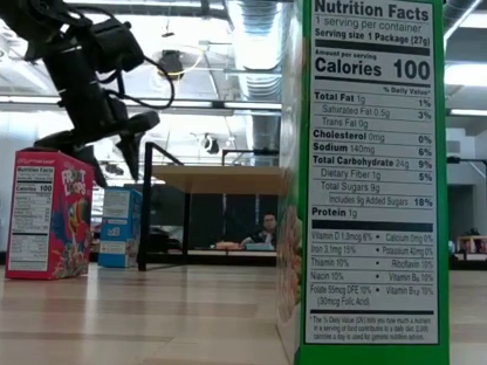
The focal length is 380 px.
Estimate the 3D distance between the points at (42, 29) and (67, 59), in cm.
4.4
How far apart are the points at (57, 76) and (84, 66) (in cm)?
3.8
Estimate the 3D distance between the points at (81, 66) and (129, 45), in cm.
8.4
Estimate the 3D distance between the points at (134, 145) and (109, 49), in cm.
14.0
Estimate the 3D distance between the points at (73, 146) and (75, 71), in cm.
11.0
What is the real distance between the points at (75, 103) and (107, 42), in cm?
10.2
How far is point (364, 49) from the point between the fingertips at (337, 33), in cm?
3.6
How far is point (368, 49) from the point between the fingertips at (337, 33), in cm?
3.9
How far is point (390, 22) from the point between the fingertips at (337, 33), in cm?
6.6
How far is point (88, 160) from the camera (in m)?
0.59
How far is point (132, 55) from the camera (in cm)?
58.3
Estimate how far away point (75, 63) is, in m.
0.52
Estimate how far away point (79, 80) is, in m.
0.53
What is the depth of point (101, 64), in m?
0.56
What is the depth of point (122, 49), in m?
0.57
